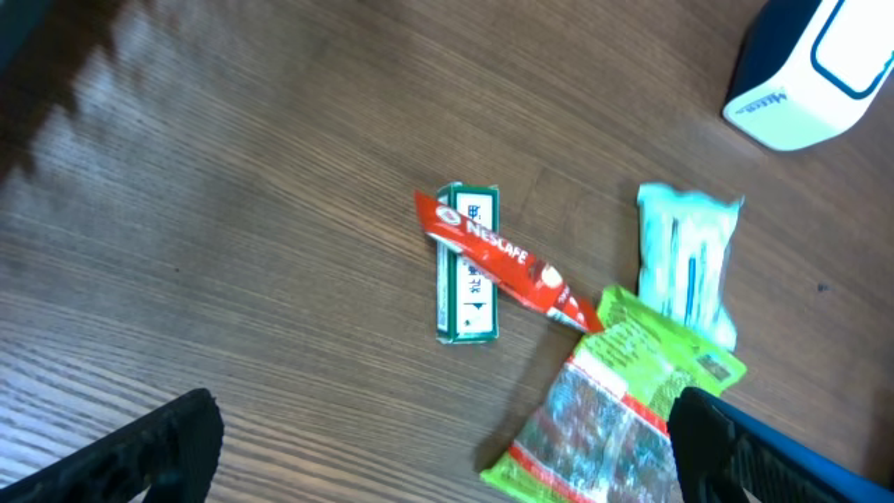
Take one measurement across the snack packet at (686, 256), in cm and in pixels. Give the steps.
Physical span ≈ 10.0 cm
Opposite edges: (683, 324), (690, 192)
Span in pixels = √((690 − 683)² + (324 − 192)²) = 132 px
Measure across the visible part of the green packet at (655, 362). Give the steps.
Physical span ≈ 6.2 cm
Opposite edges: (635, 396), (679, 324)
Span in pixels = √((679 − 635)² + (396 − 324)²) = 84 px
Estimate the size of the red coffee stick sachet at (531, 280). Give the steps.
Physical span ≈ 15.4 cm
Opposite edges: (415, 198), (601, 330)
Span in pixels = √((601 − 415)² + (330 − 198)²) = 228 px
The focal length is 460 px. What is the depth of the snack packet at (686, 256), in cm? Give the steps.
Depth = focal length × physical span ÷ span in pixels = 460 × 10.0 ÷ 132 = 34.8 cm
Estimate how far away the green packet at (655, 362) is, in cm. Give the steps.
Depth = focal length × physical span ÷ span in pixels = 460 × 6.2 ÷ 84 = 34.0 cm
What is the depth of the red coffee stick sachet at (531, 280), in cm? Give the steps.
Depth = focal length × physical span ÷ span in pixels = 460 × 15.4 ÷ 228 = 31.1 cm
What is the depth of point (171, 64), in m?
0.250
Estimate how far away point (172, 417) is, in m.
0.080
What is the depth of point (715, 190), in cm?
38.1
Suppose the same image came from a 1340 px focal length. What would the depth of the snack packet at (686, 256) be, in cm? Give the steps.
Depth = focal length × physical span ÷ span in pixels = 1340 × 10.0 ÷ 132 = 101.5 cm
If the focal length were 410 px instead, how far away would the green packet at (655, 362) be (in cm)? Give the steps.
Depth = focal length × physical span ÷ span in pixels = 410 × 6.2 ÷ 84 = 30.3 cm
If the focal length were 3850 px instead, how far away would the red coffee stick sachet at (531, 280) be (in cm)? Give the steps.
Depth = focal length × physical span ÷ span in pixels = 3850 × 15.4 ÷ 228 = 260.0 cm
